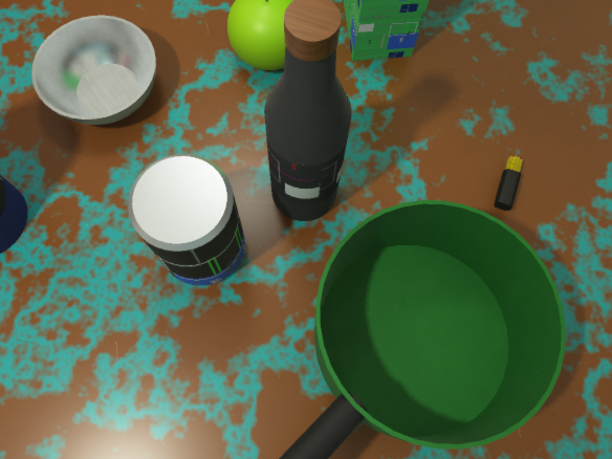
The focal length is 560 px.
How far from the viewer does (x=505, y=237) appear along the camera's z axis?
0.410m

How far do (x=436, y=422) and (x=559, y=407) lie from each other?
102 millimetres

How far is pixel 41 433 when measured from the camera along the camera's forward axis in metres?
0.438

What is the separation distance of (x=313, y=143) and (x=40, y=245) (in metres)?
0.279

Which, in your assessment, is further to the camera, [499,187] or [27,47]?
[27,47]

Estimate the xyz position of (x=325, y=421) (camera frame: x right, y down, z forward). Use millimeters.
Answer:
(12, 122, 355)

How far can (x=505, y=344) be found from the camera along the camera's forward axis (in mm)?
466

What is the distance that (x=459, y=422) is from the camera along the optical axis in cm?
44.4

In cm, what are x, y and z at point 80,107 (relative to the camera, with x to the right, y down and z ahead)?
(-21.5, -11.6, 52.8)

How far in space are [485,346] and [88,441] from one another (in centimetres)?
33.0

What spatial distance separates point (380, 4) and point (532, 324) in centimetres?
29.4

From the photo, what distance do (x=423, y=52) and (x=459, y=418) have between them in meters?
0.350

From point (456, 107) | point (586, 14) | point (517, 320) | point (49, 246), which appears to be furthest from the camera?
point (586, 14)

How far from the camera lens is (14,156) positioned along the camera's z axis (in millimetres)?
517

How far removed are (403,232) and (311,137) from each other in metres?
0.139

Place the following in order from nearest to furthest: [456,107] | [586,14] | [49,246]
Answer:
[49,246] → [456,107] → [586,14]

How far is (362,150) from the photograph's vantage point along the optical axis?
1.727ft

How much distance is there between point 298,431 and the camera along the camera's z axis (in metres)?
0.443

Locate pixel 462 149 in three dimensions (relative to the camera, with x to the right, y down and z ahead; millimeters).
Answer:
(148, -76, 529)

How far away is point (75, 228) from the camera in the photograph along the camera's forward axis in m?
0.495

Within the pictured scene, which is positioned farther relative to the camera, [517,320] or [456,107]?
[456,107]

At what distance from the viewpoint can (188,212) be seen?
1.263 ft
